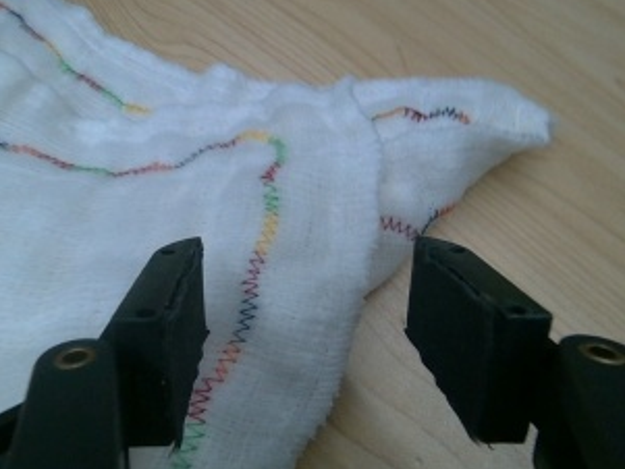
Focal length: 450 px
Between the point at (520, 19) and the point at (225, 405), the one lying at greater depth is the point at (520, 19).
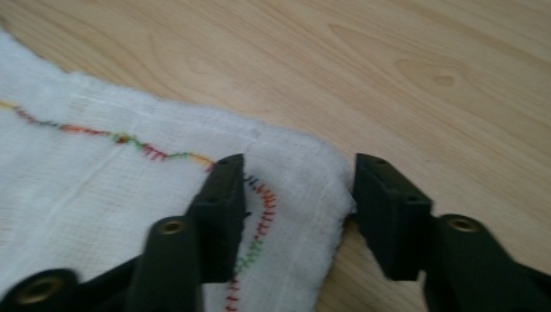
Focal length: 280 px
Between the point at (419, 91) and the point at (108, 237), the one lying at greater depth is the point at (419, 91).
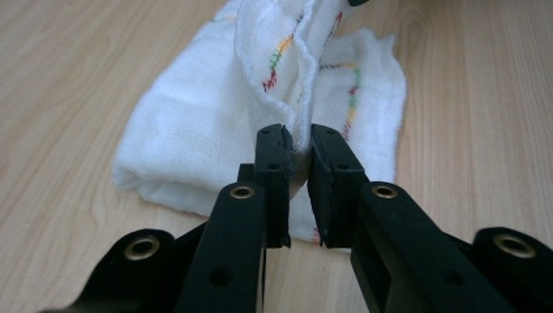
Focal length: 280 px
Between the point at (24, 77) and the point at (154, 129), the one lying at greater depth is the point at (24, 77).
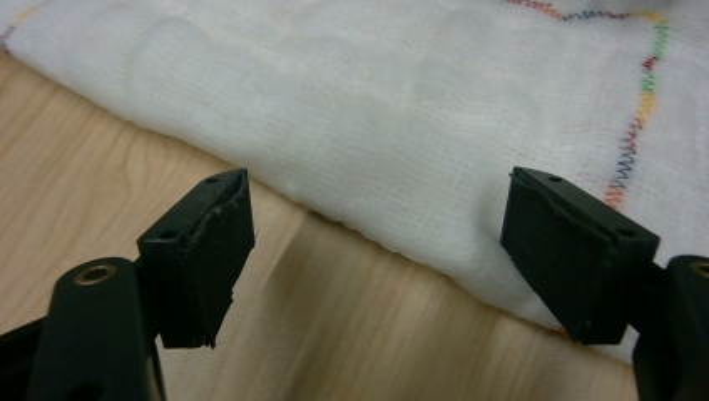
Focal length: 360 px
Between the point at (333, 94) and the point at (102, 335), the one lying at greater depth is the point at (333, 94).
